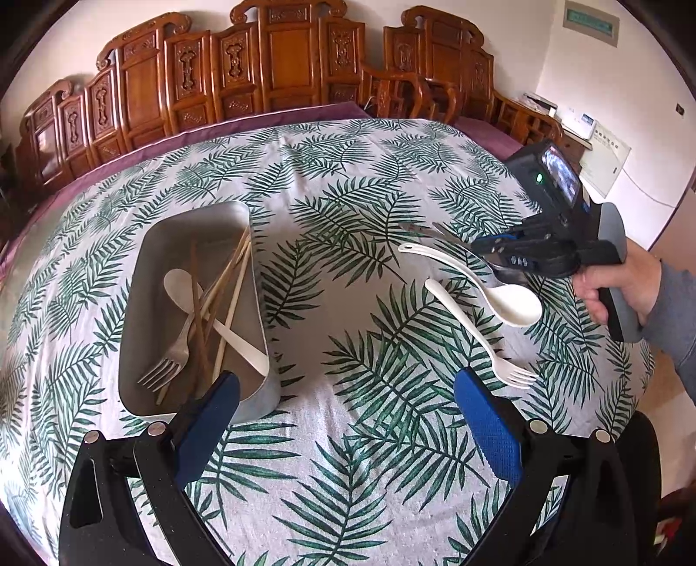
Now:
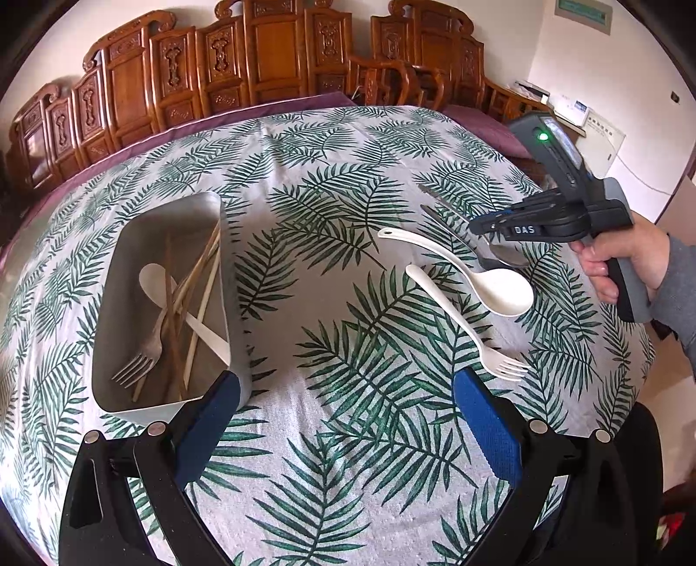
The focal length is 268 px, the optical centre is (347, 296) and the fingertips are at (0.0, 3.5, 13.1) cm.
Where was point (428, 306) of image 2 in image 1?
[446, 319]
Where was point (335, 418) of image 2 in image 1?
[360, 422]
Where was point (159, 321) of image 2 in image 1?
[186, 326]
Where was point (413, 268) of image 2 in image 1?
[431, 282]
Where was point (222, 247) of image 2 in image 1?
[253, 256]
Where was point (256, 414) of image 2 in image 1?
[285, 418]
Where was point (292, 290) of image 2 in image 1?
[318, 300]
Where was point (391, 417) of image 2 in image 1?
[412, 421]
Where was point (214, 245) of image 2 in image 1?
[241, 254]
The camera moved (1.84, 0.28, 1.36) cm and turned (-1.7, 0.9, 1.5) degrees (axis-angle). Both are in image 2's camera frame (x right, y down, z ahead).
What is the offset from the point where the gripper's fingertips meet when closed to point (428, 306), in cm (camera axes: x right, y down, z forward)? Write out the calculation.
Same point in image 1: (446, 319)
Lens distortion: too large to triangulate
Depth by eye ≈ 23.3 cm
Right of the camera ≈ 7.3 cm
Down from the camera ≈ 0.9 cm
Offset = (right, down, depth) - fingertips = (7.3, 0.9, 23.3) - (0.0, 3.5, 13.1) = (7.3, -2.6, 10.2) cm
Is that point where the fingertips would close? no
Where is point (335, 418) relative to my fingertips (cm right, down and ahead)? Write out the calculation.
Same point in image 1: (360, 422)
Lens distortion: too large to triangulate
Depth by eye ≈ 17.5 cm
Right of the camera ≈ -0.9 cm
Down from the camera ≈ 8.6 cm
Offset = (right, down, depth) - fingertips = (-0.9, 8.6, 17.5) - (0.0, 3.5, 13.1) = (-0.9, 5.1, 4.4) cm
Is that point where the fingertips would close? no
